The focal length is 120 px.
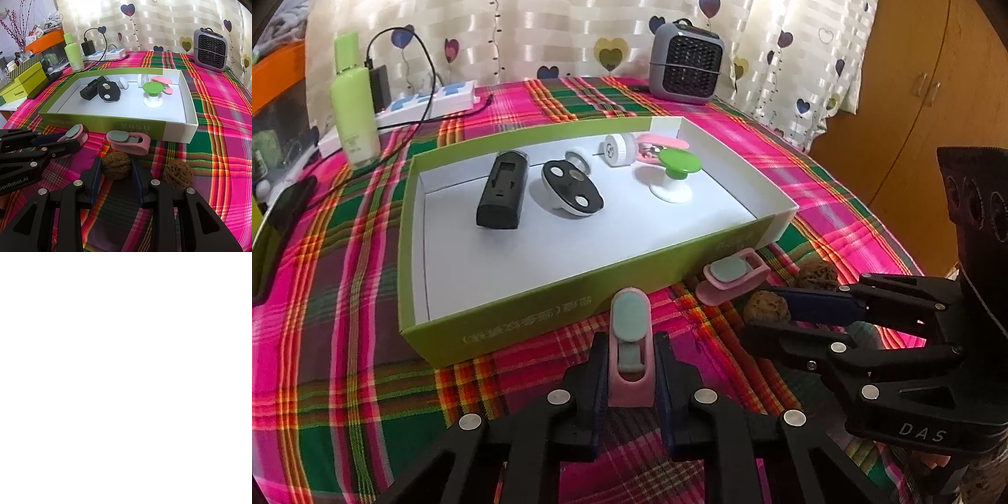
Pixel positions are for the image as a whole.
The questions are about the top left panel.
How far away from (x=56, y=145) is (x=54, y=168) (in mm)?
45

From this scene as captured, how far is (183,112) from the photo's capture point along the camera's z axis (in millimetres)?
172

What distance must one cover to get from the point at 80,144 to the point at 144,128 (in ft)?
0.272

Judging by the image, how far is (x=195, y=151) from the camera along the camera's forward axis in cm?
12.8

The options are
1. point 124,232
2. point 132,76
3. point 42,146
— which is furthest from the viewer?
point 132,76

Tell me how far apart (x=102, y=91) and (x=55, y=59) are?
1.705 feet

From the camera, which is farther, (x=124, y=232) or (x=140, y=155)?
(x=140, y=155)

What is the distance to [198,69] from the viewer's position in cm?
28.5

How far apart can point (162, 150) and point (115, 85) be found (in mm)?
147

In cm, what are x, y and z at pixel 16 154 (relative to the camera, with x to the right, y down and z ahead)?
(-10.7, 2.7, 7.8)

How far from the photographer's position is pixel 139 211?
94 mm

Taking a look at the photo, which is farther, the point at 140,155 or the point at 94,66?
the point at 94,66

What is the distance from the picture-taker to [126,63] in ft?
1.138

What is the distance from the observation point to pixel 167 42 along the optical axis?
16.34 inches

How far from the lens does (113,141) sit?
5.15 inches

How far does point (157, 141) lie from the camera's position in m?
0.146

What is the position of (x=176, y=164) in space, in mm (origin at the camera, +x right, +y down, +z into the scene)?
(47, 34, 98)
